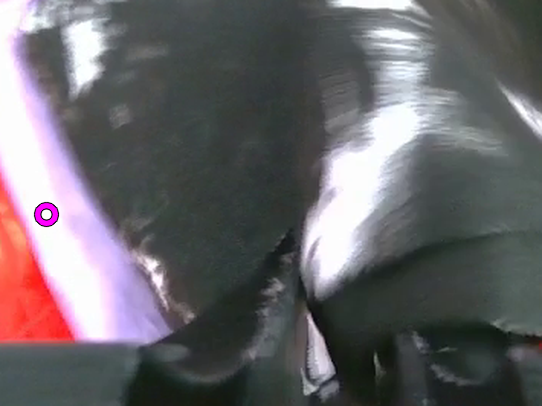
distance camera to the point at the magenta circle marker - 23.7 centimetres.
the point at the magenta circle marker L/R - Left.
